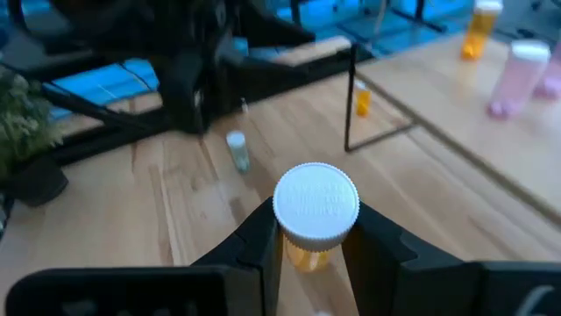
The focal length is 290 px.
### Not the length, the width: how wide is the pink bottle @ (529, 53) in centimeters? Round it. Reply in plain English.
The width of the pink bottle @ (529, 53) is 3 centimeters.

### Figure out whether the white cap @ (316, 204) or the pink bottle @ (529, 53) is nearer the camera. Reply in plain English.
In the comparison between the pink bottle @ (529, 53) and the white cap @ (316, 204), the closer to the camera is the white cap.

